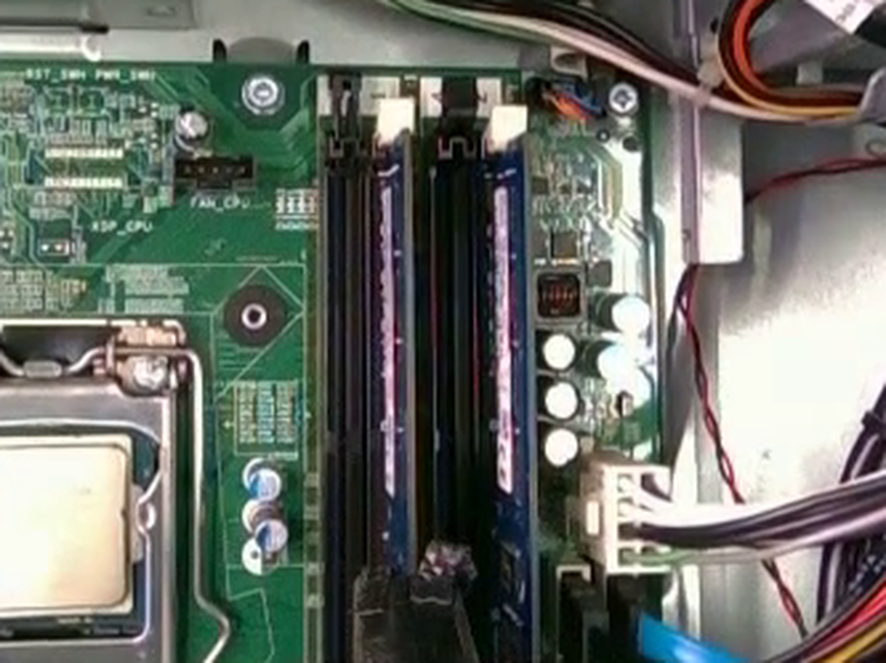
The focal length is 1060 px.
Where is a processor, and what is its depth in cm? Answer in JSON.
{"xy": [49, 528], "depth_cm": 19.3}
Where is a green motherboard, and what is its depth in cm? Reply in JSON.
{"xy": [30, 219], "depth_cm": 20.3}
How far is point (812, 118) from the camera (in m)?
0.202
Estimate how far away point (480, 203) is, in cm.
20.0
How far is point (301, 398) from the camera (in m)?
0.205
